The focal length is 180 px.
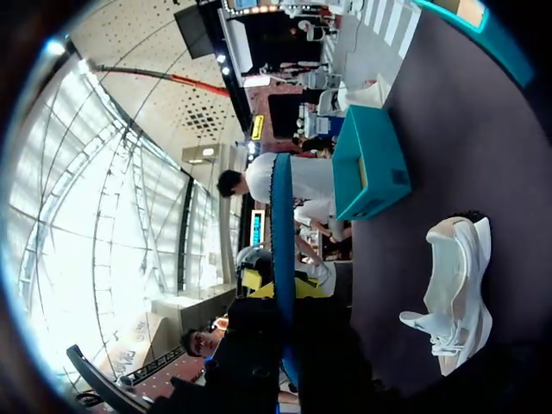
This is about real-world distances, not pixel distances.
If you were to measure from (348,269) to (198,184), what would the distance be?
22.268 ft

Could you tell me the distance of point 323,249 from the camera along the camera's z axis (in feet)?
9.15

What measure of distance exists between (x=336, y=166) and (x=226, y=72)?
617.4 cm

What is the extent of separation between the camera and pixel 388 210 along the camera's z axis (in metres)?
0.55

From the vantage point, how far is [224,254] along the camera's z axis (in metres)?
7.01

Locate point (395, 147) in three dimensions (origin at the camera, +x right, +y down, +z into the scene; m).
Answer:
(0.308, -0.188, 0.436)

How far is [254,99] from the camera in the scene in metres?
5.50

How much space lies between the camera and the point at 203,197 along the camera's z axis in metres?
6.67

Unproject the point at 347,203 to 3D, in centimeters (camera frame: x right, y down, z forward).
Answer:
(25.8, -3.6, 77.2)

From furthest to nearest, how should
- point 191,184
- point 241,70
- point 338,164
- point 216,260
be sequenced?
1. point 216,260
2. point 191,184
3. point 241,70
4. point 338,164

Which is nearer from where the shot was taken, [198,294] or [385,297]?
[385,297]

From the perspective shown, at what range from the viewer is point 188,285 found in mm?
5613

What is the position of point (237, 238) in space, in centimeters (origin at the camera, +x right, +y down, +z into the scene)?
(-225.0, 115.7, 773.7)

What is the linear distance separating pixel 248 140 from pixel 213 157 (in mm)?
1492

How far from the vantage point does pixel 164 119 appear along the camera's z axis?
4.78 metres

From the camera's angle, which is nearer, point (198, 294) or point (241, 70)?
point (241, 70)

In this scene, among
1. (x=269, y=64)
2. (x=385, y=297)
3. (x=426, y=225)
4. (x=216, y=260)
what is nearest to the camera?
(x=426, y=225)

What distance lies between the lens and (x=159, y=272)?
14.744 feet

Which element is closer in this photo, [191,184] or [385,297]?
[385,297]

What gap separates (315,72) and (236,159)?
4.47 metres

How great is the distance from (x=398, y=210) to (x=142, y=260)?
6151mm

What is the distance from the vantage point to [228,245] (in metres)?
7.09

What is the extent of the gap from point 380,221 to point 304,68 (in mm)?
5185
